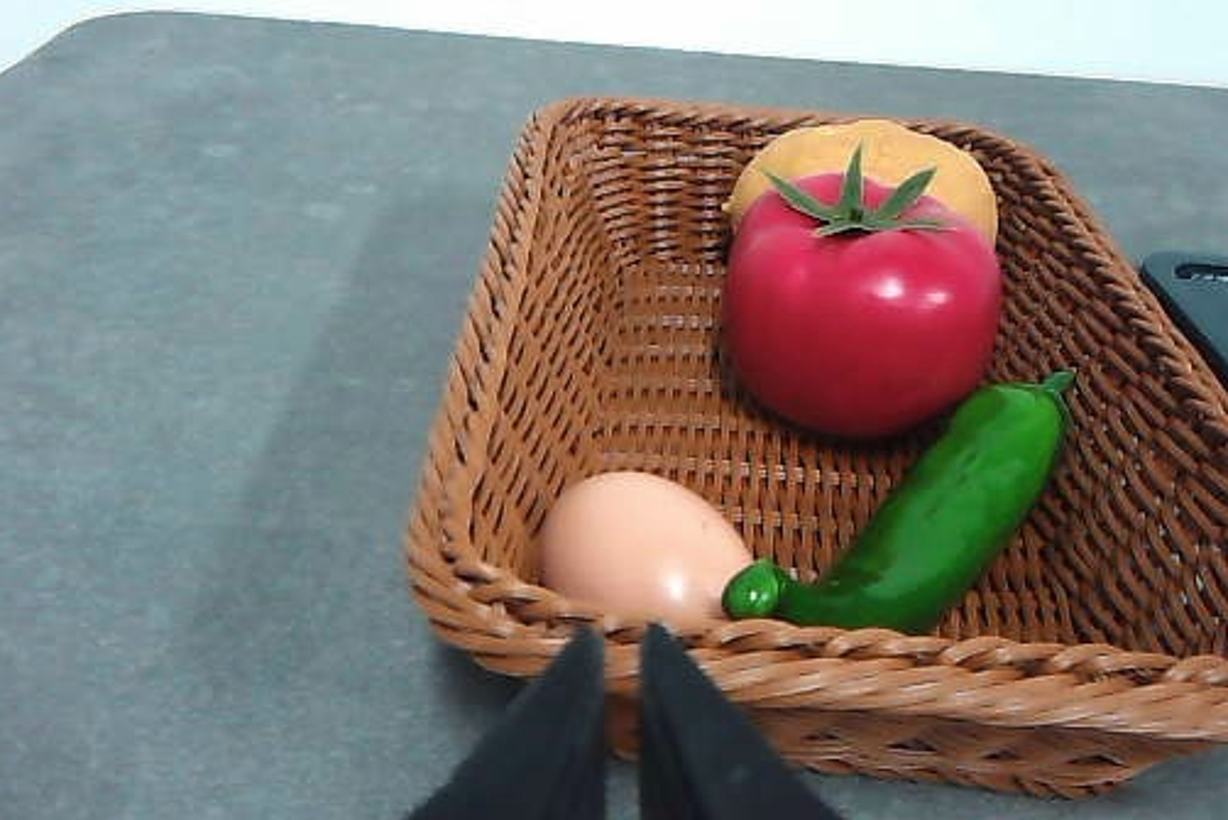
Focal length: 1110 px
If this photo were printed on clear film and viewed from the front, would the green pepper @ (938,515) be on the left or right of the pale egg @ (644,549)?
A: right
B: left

A

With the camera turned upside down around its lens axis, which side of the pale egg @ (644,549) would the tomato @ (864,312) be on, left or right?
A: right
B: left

B

